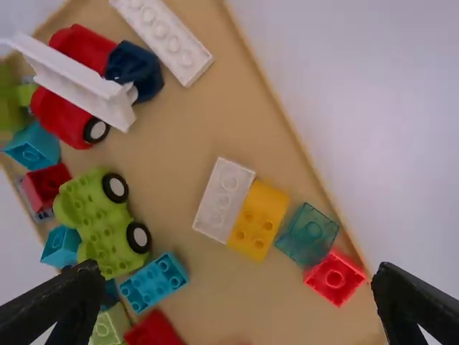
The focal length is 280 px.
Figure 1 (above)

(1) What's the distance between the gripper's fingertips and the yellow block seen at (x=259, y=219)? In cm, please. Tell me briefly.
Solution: Estimated at 11.7 cm.
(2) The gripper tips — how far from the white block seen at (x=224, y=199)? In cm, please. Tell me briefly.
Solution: roughly 13.2 cm
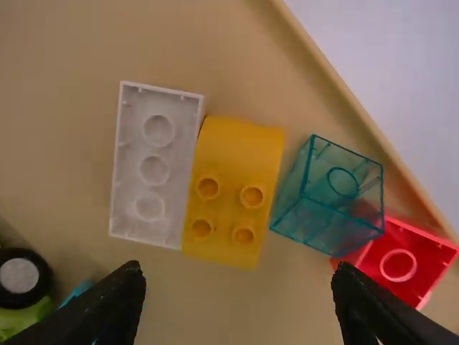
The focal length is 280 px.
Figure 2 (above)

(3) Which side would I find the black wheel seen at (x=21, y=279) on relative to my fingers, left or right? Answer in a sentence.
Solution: That's left.
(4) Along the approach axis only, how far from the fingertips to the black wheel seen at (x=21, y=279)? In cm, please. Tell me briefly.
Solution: Approx. 2.3 cm.
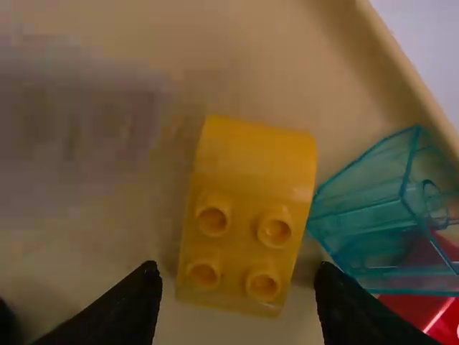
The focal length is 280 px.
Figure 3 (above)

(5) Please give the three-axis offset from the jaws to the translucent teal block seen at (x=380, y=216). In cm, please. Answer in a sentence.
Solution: I'd say 4.1 cm right, 2.7 cm up and 0.3 cm back.
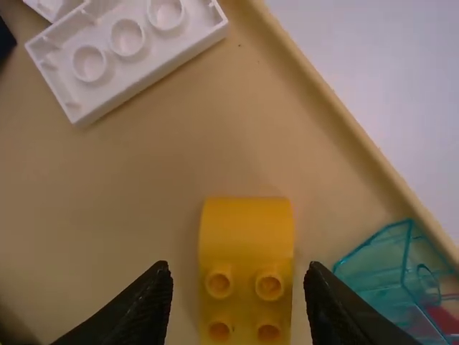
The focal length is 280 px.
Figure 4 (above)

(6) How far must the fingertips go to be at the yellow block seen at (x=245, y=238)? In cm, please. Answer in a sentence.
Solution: I estimate 1.9 cm.
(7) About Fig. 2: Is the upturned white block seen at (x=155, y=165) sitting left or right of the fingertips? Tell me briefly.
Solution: Left.
